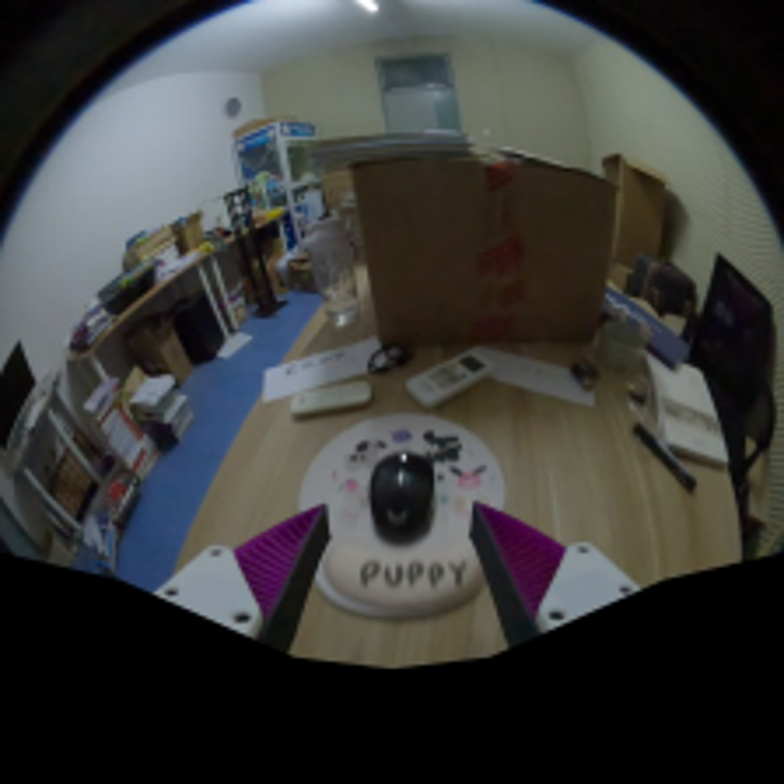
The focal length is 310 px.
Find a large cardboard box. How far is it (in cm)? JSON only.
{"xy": [456, 250], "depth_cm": 40.7}
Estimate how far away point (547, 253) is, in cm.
39.3
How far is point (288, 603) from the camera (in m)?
0.081
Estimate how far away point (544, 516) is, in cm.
28.0
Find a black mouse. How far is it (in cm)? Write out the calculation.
Pixel: (400, 484)
Edges: (372, 497), (432, 497)
Size in the image = 432 - 372 = 60 px
Real size ≈ 5.8 cm
Depth = focal length · real size / size in the image = 310 · 5.8 / 60 = 30.0 cm
